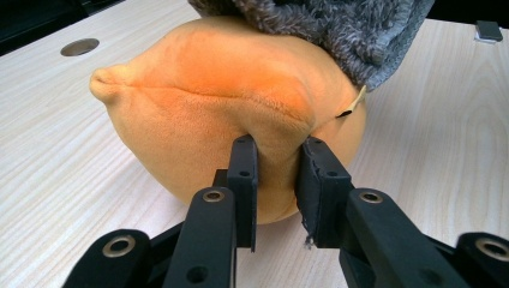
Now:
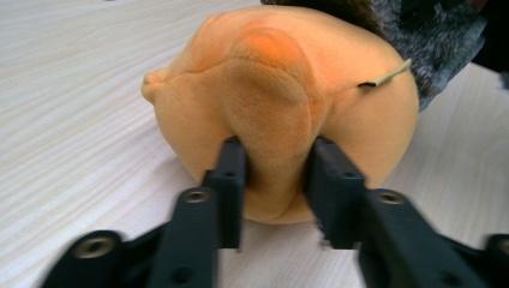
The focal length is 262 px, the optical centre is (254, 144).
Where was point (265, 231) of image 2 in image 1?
hidden
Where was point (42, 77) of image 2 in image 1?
[25, 142]
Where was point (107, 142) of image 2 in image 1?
[87, 189]
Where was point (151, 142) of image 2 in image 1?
[127, 179]
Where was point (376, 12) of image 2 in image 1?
moved
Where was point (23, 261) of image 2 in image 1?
out of view
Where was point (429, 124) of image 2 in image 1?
[403, 95]
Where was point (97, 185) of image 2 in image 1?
[81, 232]
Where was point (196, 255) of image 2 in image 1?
on the gripper
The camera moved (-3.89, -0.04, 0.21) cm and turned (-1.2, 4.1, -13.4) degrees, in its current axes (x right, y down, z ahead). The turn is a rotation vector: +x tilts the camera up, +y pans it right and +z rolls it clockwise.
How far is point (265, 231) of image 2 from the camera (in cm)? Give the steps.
Same point in image 1: hidden, so can't triangulate
Estimated depth ≈ 15.5 cm
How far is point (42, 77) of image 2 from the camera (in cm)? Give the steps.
Same point in image 1: (25, 142)
Lens distortion: small
With the camera's turn undone = (25, 142) rotated by (1.2, -4.1, 13.4) degrees = (-3, 77)
Disparity in x = -3 - 42 = -45 px
Pixels from centre = -3 - 254 = -257 px
Depth = (focal length × move right - pixels from centre × move ahead) / disparity = (262 × (-3.89) - (-257) × 0.21) / (-45) = (-1019.18 - (-53.97)) / (-45) = -965.21 / (-45) = 21.4 cm
